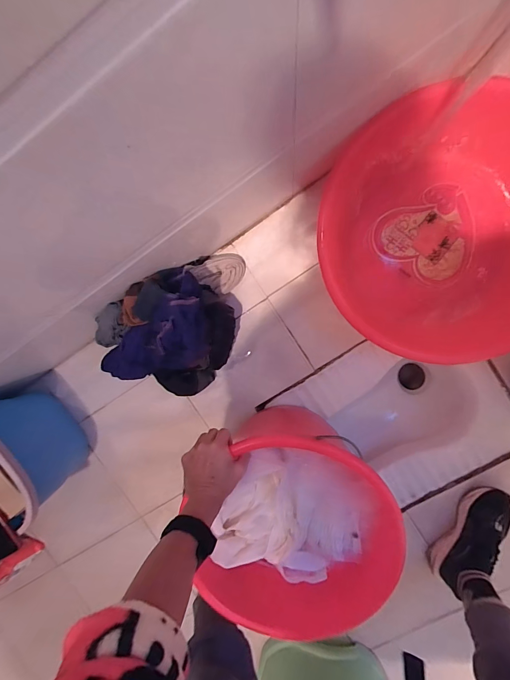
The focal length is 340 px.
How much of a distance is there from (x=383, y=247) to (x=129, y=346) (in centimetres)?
58.3

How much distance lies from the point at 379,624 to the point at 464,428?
0.585 meters

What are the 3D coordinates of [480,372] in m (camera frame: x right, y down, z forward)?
(0.539, 0.078, 0.799)

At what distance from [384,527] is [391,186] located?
0.652 meters

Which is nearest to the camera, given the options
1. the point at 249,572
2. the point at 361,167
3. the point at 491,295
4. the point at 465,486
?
the point at 249,572

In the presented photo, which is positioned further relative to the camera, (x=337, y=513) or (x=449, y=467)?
(x=449, y=467)

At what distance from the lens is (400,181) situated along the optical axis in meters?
0.699

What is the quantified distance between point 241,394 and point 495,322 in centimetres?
58.6

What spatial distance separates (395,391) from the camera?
97.0 centimetres

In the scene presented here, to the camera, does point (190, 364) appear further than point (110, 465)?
No

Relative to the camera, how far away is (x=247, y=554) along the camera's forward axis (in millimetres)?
596

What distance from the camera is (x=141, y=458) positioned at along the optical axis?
3.197 feet

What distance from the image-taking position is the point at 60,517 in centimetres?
96.2

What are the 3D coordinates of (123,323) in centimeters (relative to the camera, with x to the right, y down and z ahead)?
(-25.7, -3.2, 65.3)

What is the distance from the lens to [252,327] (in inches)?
32.10

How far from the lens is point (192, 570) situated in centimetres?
39.6

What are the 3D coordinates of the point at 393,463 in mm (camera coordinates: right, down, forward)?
(342, 305, 829)

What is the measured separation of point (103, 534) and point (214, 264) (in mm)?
901

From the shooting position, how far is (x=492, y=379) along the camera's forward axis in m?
0.796

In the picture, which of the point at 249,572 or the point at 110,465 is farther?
the point at 110,465

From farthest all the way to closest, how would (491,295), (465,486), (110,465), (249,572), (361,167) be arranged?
(110,465) → (465,486) → (491,295) → (361,167) → (249,572)

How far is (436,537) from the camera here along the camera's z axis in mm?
845

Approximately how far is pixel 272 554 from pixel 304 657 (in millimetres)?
527
